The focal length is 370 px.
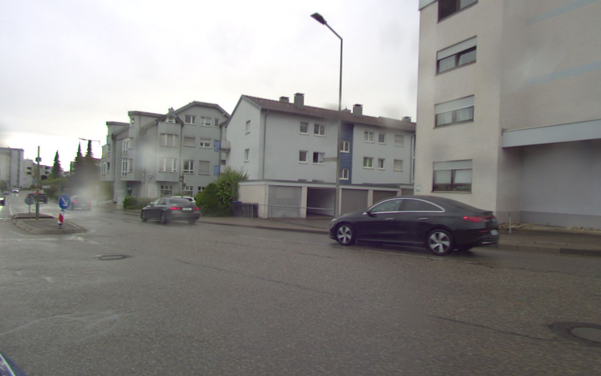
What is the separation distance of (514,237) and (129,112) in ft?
164

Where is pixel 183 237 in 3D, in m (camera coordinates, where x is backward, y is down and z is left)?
(-13.31, 1.73, 4.23)

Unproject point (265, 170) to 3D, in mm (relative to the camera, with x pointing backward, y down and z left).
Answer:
(-32538, -1552, 3115)

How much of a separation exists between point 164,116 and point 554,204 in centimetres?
4016

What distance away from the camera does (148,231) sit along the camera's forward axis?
15.6 metres

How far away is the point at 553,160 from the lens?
16.0 m

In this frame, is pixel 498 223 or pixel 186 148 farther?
pixel 186 148

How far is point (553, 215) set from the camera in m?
15.8

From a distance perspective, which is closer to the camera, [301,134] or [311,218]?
[311,218]

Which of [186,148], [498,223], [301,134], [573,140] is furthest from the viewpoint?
[186,148]

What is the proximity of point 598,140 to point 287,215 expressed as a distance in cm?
1603

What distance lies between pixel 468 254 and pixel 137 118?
48572 mm

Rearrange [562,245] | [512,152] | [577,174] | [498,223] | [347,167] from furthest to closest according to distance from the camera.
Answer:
1. [347,167]
2. [512,152]
3. [577,174]
4. [562,245]
5. [498,223]

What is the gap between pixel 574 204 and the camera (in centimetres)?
1512

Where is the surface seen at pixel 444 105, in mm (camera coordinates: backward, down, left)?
(-19089, -4135, -7431)

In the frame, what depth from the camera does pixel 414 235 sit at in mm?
9248

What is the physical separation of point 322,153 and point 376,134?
6.84 m

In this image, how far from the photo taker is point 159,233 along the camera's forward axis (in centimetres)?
1528

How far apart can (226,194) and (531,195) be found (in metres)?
19.1

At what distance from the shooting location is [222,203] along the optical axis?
91.7 feet

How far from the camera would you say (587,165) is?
14721 millimetres

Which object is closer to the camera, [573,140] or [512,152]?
[573,140]

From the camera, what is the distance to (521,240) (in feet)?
25.5
